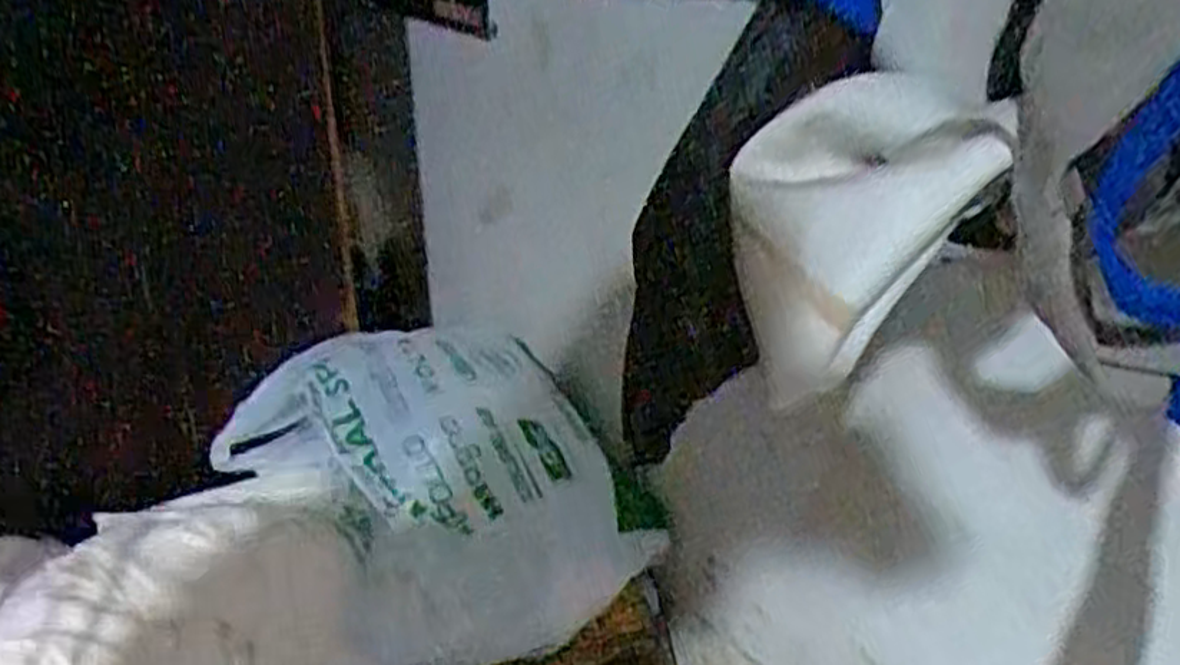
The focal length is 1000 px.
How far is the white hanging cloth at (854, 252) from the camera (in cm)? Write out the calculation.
Edge pixels: (1011, 99), (773, 408)
Actual span ~ 13.1 cm
Span in the image = sqrt((1011 - 773)**2 + (408 - 99)**2) = 390 px
Depth = focal length * actual span / span in the image = 1000 * 13.1 / 390 = 33.6 cm
